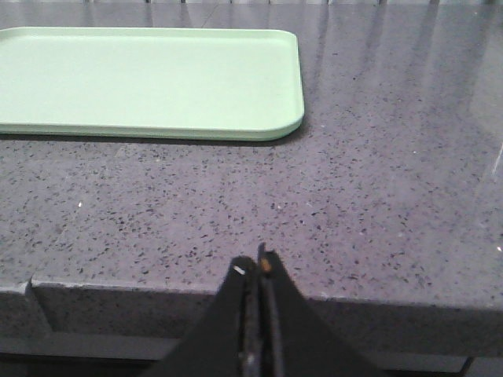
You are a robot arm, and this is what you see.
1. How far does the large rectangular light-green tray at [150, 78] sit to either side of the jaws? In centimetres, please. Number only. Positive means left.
+10.1
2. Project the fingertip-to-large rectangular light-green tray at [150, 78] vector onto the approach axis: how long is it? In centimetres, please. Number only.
28.9
